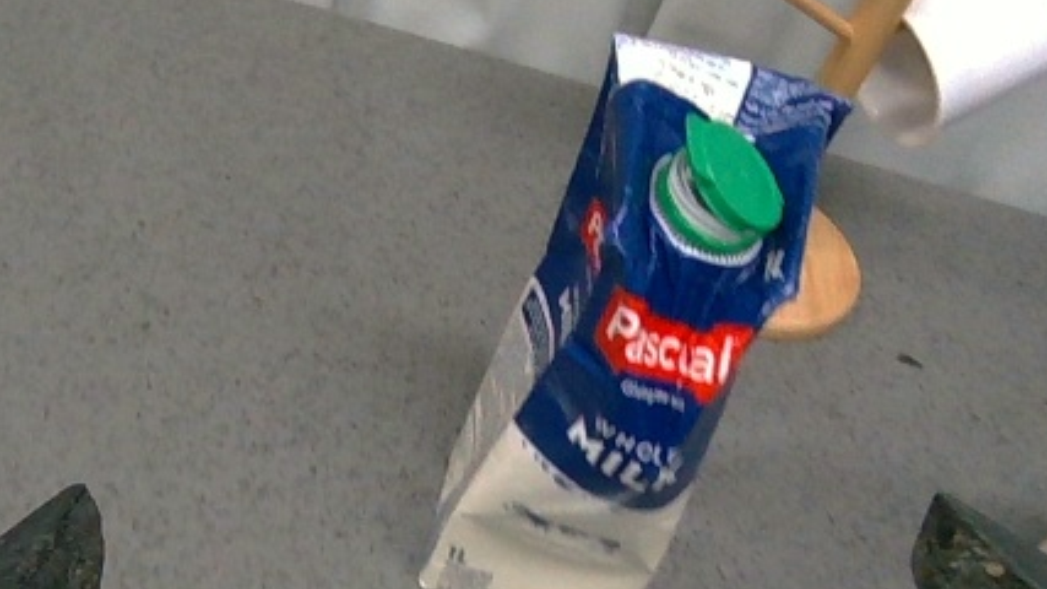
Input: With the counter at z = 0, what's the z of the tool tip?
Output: 23.4 cm
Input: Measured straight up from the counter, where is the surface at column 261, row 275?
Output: 0.0 cm
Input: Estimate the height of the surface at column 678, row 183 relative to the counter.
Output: 19.0 cm
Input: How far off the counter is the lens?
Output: 32.0 cm
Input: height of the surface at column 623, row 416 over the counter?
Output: 14.1 cm
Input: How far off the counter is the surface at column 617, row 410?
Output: 14.2 cm
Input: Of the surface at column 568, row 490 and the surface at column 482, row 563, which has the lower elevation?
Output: The surface at column 482, row 563
